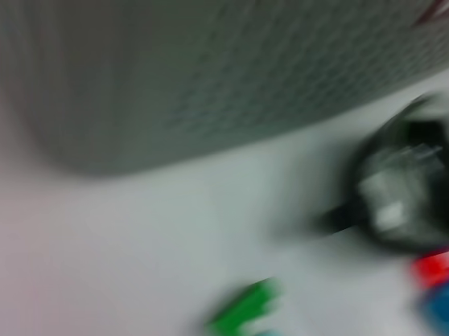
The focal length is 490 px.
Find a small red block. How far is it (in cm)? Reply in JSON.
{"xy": [434, 269], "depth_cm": 26.2}
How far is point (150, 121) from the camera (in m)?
0.177
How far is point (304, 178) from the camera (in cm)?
25.6
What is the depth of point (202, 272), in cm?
22.8
